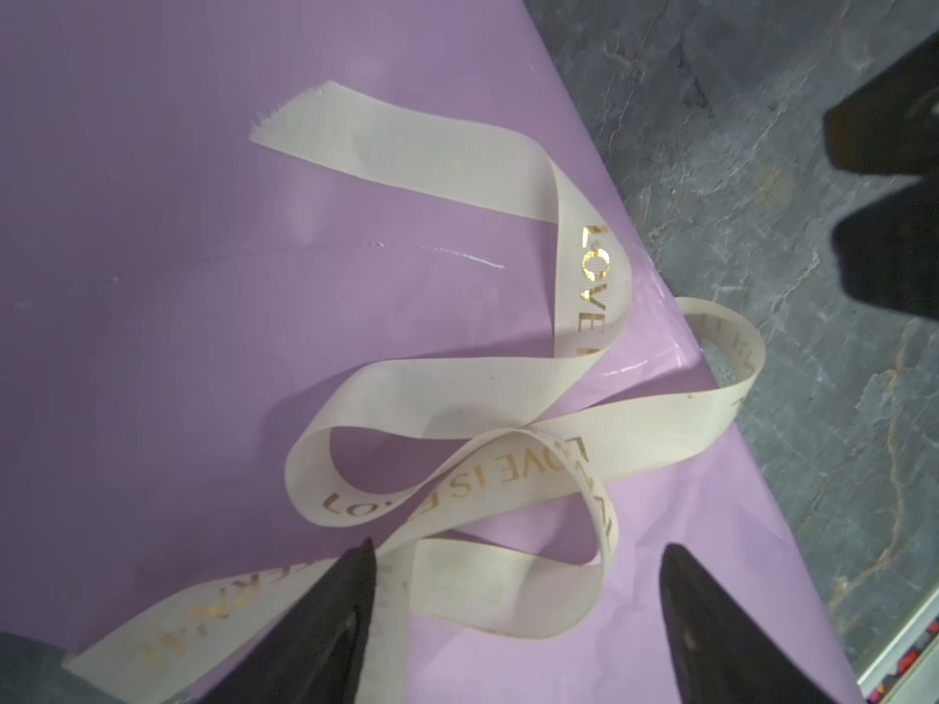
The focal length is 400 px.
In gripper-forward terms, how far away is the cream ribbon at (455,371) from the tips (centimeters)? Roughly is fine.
5 centimeters
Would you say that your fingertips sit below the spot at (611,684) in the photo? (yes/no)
no
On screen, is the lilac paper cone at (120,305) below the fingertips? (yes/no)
no
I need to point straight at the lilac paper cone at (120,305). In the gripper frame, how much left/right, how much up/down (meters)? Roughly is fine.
0.12 meters left / 0.04 meters up
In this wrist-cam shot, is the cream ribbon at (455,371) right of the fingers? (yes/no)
no
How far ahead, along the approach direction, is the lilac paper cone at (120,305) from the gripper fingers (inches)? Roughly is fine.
2 inches
